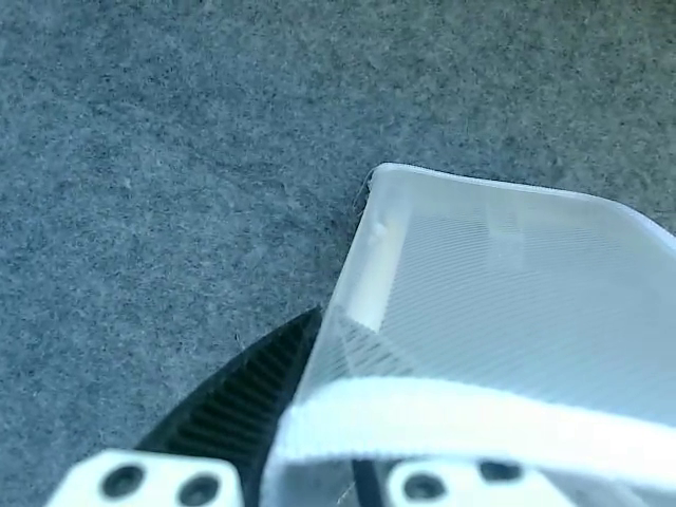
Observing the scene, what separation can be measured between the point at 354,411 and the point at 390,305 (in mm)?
141

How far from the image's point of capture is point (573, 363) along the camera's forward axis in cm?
22.1

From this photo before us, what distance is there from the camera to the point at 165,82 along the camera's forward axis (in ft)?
0.840

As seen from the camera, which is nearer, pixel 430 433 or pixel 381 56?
pixel 430 433

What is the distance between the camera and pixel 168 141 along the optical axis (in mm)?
254

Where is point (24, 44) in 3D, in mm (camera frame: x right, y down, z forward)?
(-167, -111, 254)

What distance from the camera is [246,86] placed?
0.258 metres

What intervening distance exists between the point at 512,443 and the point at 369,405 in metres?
0.026

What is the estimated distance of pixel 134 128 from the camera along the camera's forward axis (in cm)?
25.4

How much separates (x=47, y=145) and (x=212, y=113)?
0.287 feet

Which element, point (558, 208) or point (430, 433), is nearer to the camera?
point (430, 433)

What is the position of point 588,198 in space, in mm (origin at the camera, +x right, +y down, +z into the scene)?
(139, -30, 265)

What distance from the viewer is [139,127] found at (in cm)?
25.4

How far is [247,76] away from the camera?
10.17 inches

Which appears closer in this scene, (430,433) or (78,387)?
(430,433)

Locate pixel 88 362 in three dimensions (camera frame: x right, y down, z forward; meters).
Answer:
(-0.127, 0.056, 0.245)

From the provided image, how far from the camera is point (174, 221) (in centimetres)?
25.1

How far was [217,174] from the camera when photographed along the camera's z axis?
9.99 inches

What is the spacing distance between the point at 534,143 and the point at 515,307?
98 mm

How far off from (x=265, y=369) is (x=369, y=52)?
0.208 meters

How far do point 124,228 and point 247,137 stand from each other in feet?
0.263
